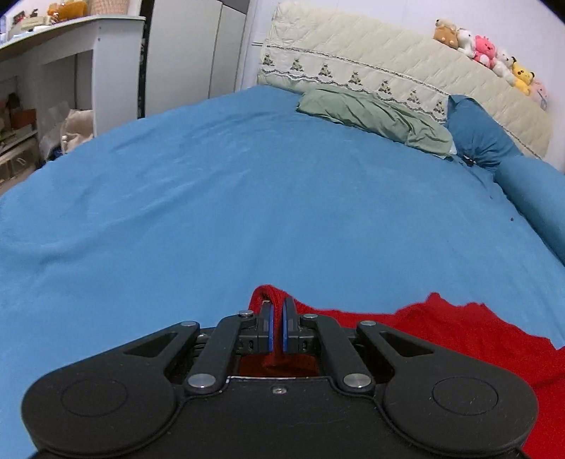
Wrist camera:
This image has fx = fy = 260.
Prompt: depth of the green pillow located at <371, 113> relative to pixel <470, 219>, how much more
Give it in mm.
Response: 397

Prompt: Range to the red knit garment located at <459, 332>? Give it in mm.
Response: 199

Prompt: Estimate the camera's range to the dark blue pillow located at <477, 131>. Give it in mm.
Response: 890

Prompt: At which pixel can you see a blue bed sheet, and how far away, in mm?
Response: <247, 198>, 320 mm

